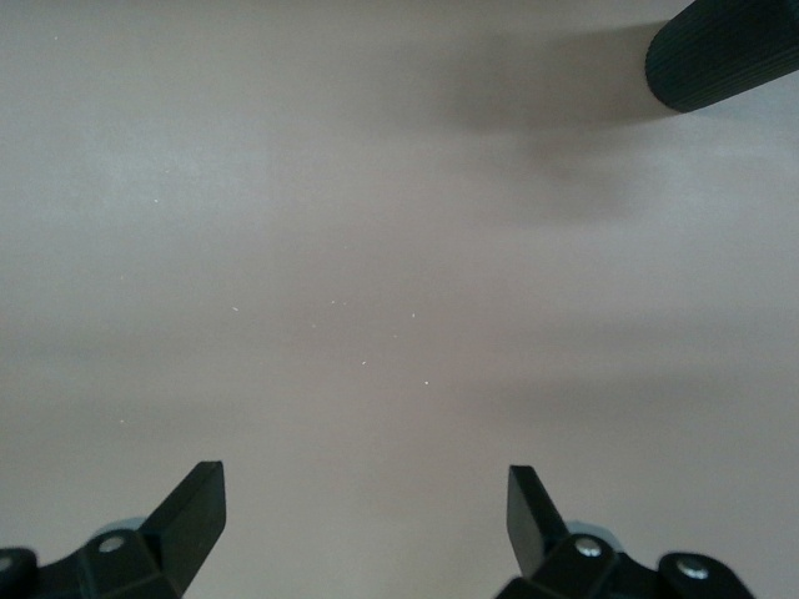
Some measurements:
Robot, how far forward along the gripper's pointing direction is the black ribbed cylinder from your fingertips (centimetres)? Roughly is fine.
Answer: About 24 centimetres
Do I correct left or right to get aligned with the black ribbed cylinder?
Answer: Right
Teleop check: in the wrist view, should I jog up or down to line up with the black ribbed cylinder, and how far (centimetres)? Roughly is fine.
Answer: Up: 24 centimetres
